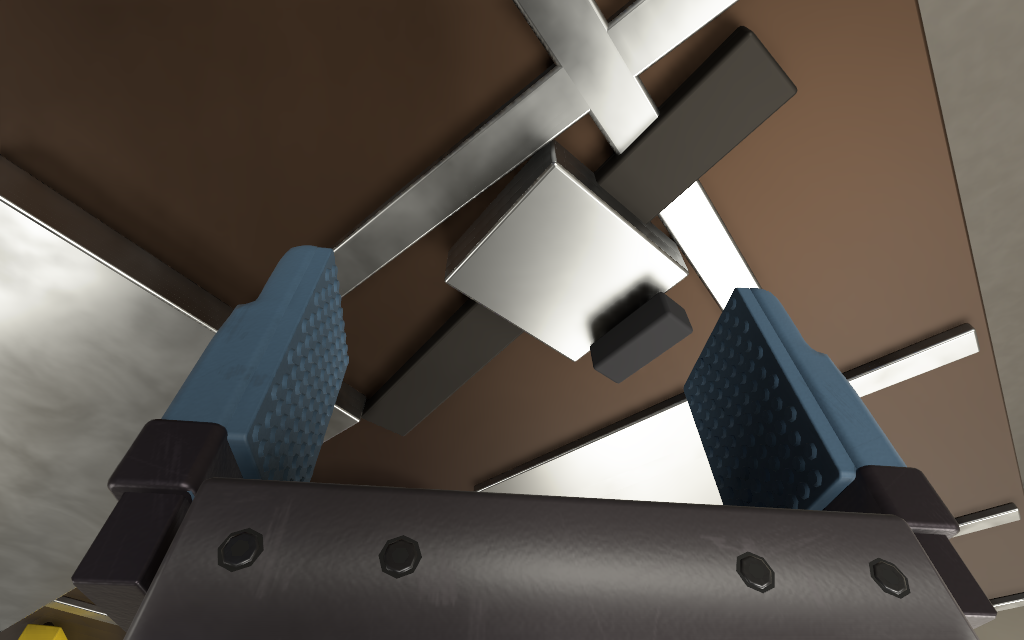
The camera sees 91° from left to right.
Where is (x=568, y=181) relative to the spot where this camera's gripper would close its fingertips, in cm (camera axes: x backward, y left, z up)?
(-8.0, -1.9, 5.9)

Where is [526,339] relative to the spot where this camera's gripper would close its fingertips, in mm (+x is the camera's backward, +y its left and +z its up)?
(-178, -4, -10)

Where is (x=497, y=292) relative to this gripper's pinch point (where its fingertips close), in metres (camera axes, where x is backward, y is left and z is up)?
(-0.118, 0.012, 0.015)

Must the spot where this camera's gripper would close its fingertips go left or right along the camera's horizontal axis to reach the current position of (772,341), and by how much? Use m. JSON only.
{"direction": "right", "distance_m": 0.051}

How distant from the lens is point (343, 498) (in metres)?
0.06

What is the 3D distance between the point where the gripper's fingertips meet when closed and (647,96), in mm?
132

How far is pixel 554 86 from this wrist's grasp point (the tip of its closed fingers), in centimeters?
12.2

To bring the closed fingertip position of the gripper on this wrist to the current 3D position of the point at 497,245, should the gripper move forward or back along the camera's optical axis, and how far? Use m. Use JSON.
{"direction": "forward", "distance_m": 0.100}

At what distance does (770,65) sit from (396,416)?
28.0cm

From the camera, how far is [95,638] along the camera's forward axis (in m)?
0.65

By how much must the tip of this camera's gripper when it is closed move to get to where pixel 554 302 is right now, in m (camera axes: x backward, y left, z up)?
(-0.123, -0.017, 0.010)

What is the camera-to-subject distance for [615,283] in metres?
0.25

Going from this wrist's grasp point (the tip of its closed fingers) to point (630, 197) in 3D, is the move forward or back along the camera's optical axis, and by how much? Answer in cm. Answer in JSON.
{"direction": "forward", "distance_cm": 10.2}

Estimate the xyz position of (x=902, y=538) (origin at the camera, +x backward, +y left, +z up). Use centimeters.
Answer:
(-6.8, -5.3, -3.0)

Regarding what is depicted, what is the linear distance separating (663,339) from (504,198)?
10.2 centimetres

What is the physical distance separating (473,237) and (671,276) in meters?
0.10

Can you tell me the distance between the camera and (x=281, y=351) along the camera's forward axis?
89 mm

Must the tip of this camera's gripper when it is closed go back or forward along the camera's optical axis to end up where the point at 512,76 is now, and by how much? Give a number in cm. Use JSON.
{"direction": "forward", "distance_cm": 7.9}

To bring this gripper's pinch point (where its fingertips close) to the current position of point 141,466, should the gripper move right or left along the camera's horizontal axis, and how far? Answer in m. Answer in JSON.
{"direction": "left", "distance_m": 0.055}

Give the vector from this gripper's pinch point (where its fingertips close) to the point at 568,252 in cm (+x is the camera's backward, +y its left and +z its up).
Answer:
(-10.3, -2.1, 3.3)
